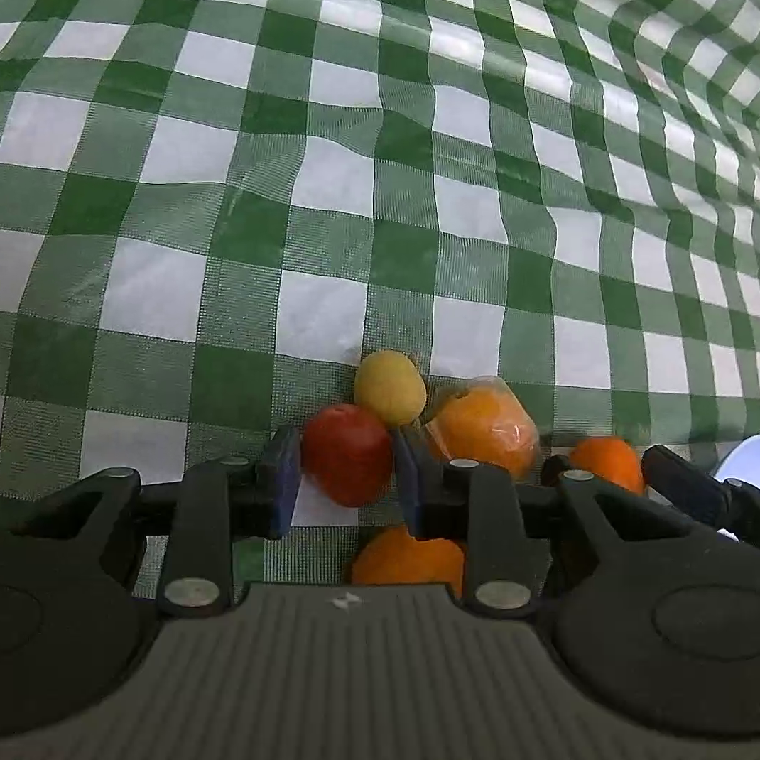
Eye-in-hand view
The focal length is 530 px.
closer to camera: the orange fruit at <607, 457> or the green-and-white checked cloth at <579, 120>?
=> It looks like the orange fruit is nearer.
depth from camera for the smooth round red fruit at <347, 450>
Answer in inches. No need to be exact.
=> Roughly 6 in.
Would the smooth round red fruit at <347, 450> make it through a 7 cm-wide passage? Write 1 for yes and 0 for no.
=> 1
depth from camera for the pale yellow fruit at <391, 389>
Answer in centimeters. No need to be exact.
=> I'd say 17 cm.
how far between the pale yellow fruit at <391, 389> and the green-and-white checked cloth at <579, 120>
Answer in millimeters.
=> Around 215 mm, point to point.
